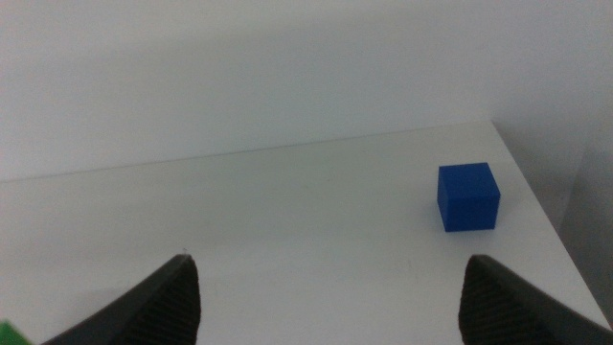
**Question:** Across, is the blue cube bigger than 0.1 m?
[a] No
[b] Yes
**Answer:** a

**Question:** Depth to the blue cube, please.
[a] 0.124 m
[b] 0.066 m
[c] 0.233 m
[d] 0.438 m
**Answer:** d

